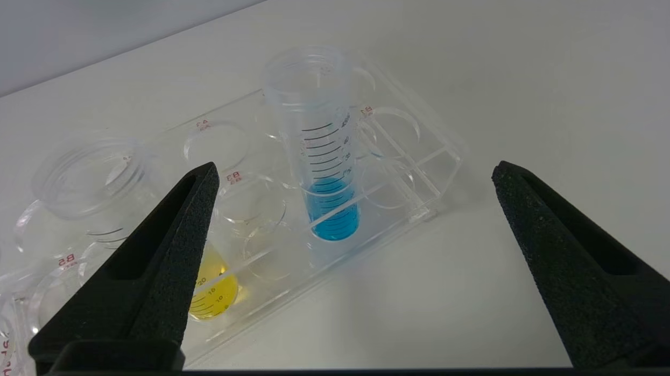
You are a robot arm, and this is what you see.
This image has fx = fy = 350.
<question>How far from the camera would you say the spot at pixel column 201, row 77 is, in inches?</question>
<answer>From the lens, the spot at pixel column 201, row 77 is about 11.4 inches away.</answer>
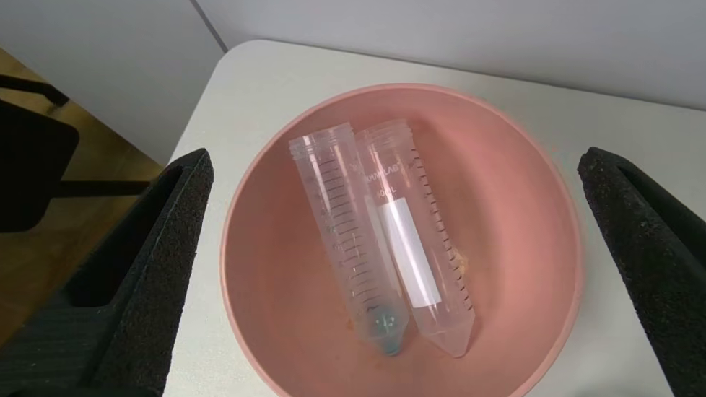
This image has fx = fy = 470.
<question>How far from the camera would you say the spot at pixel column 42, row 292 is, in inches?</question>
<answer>From the lens, the spot at pixel column 42, row 292 is about 46.7 inches away.</answer>
